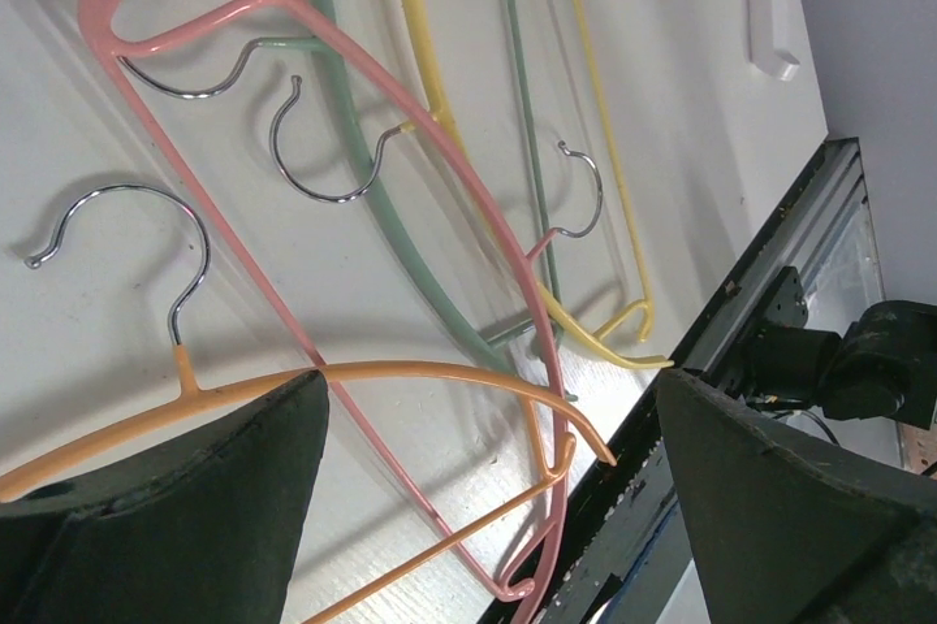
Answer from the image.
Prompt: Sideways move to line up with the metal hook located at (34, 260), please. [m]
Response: 0.154 meters to the left.

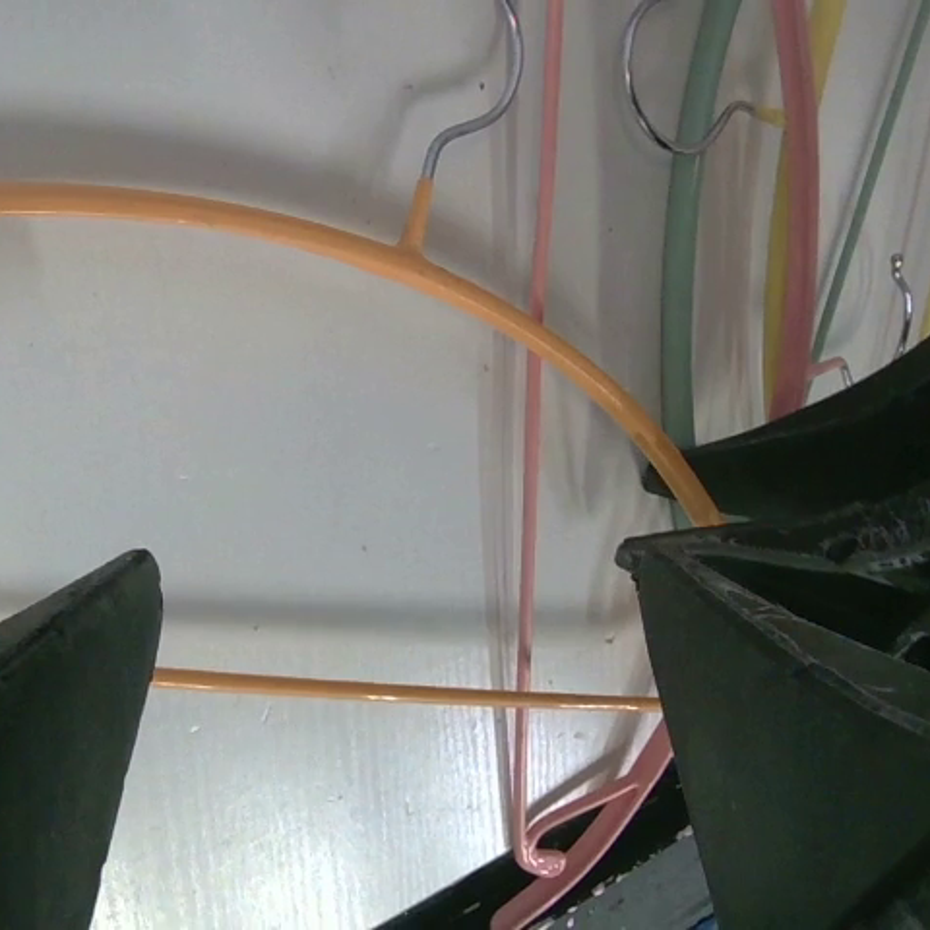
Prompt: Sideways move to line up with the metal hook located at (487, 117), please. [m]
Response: 0.024 meters to the right.

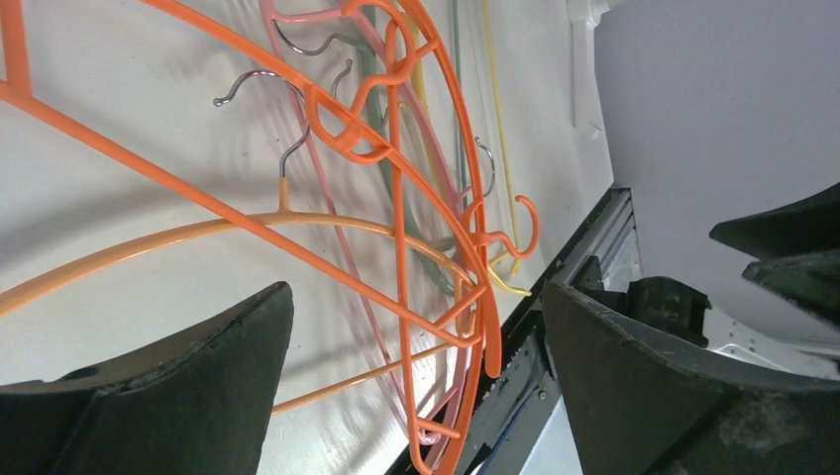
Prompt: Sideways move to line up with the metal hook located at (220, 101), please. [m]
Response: 0.104 meters to the left.

